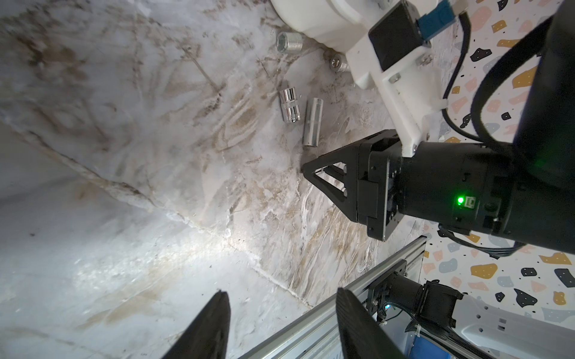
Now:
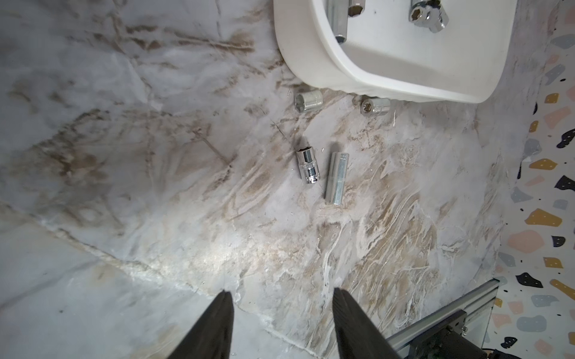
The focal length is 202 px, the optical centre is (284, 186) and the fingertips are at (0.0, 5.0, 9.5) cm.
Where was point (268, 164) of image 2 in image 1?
[254, 99]
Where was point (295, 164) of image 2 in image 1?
[278, 104]
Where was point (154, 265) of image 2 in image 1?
[143, 190]
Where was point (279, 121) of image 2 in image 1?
[264, 59]
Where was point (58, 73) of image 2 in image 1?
out of view
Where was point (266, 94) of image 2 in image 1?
[251, 28]
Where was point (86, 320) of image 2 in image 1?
[64, 247]
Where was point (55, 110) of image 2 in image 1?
out of view
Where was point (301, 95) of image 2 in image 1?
[285, 34]
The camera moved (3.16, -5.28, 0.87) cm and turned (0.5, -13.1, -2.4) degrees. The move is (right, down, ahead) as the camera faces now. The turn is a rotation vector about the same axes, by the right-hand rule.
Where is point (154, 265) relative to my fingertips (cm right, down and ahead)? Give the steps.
Same point in image 1: (143, 190)
Lens distortion: small
Without the rotation = (143, 190) rotated by (-0.5, 13.1, 2.4) degrees = (203, 187)
Parallax in y = 187 - 265 = -78 px
Pixels from centre = 187 - 186 = 1 px
Depth = (focal length × move down - pixels from centre × move ahead) / parallax = (202 × (-5.28) - 1 × 0.87) / (-78) = (-1066.56 - 0.87) / (-78) = -1067.43 / (-78) = 13.7 cm
Right of the camera ≈ -8.8 cm
Down from the camera ≈ 5.0 cm
Offset = (right, down, depth) - fingertips = (-8.8, 5.0, 13.7) - (0.0, 5.0, 9.5) = (-8.8, 0.0, 4.2) cm
Would closing now pinch that exact spot? no
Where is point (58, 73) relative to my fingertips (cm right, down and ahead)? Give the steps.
Same point in image 1: out of view, so can't triangulate
Depth ≈ 10.7 cm
Right of the camera ≈ -12.0 cm
Down from the camera ≈ -5.7 cm
Offset = (right, down, depth) - fingertips = (-12.0, -5.7, 10.7) - (0.0, 5.0, 9.5) = (-12.0, -10.7, 1.2) cm
Would closing now pinch that exact spot? no
